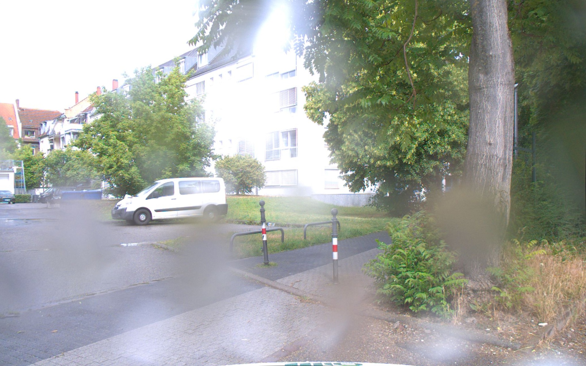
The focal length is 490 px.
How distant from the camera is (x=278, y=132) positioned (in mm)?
40740

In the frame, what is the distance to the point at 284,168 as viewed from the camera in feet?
131

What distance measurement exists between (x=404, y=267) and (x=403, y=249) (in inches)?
8.6

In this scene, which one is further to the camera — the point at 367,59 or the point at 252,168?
the point at 252,168

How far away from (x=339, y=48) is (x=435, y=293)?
3019 millimetres

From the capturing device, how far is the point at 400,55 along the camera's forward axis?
21.6 ft

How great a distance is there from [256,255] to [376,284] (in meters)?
3.75

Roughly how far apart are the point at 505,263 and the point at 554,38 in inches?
117

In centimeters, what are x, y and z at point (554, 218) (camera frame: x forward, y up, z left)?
(814, -60, -424)

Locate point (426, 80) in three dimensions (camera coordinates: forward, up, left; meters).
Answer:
(6.45, 1.24, -1.69)

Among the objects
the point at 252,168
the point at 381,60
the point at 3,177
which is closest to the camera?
the point at 381,60

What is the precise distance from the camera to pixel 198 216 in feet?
70.4

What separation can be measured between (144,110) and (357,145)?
43.4 ft

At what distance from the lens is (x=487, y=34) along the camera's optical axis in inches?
207

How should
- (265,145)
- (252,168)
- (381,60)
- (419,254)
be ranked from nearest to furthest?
(419,254), (381,60), (252,168), (265,145)

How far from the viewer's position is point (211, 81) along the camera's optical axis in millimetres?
49454

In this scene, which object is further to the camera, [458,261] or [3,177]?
[3,177]

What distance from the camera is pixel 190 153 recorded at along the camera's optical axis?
28638 millimetres

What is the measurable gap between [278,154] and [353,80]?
3215cm

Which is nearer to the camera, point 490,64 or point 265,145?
point 490,64

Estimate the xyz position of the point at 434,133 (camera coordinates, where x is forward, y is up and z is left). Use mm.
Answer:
(20631, 1864, -5740)

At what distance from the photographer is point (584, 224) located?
10948 millimetres

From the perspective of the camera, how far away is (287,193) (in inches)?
1563
